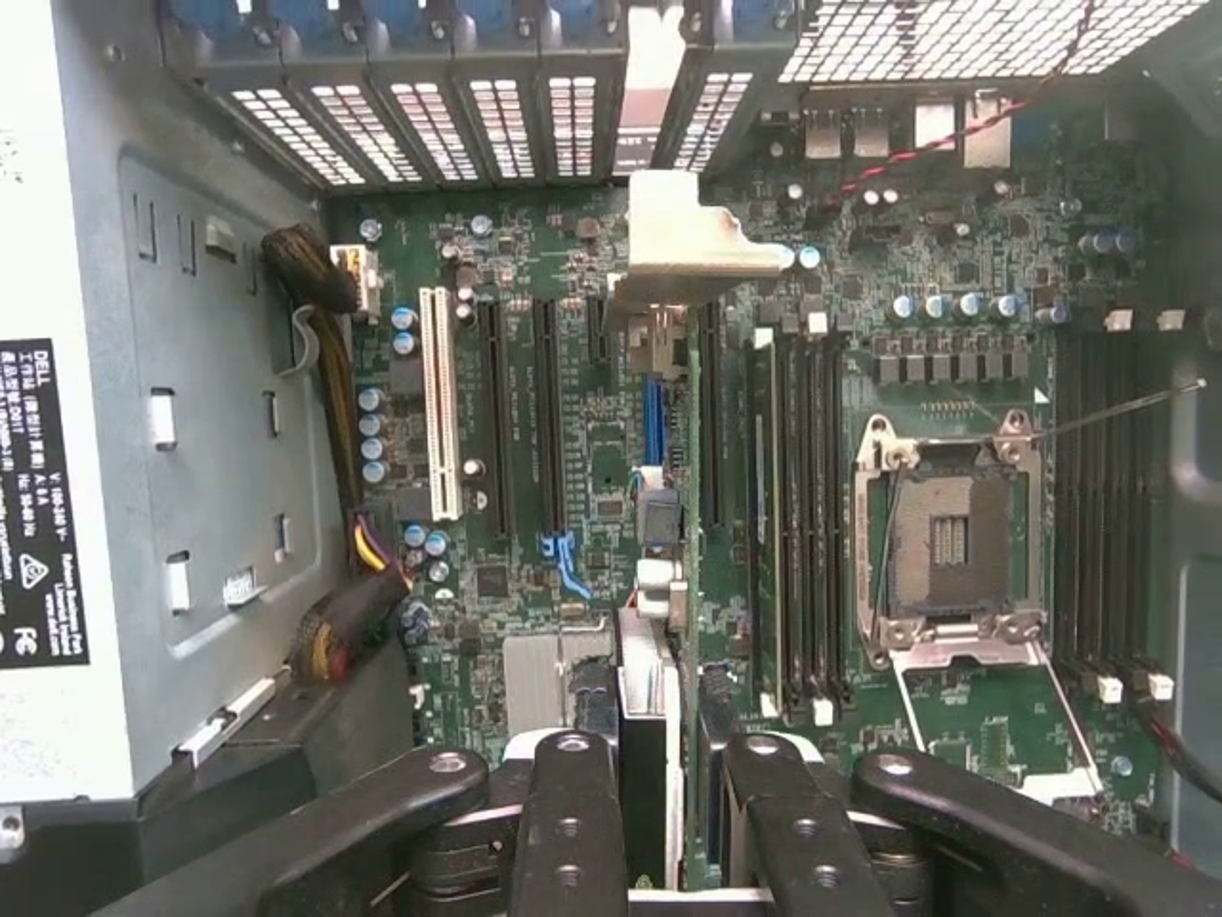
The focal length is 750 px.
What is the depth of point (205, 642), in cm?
18.5
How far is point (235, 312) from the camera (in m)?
0.21
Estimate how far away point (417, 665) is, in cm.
29.7
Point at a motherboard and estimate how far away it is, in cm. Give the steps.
Location: (837, 449)
Edges: (377, 517), (1162, 465)
Apparent size = sqrt((1162 - 377)^2 + (517 - 465)^2) = 787 px
Actual size ≈ 31.2 cm
Depth = focal length * actual size / apparent size = 750 * 31.2 / 787 = 29.7 cm
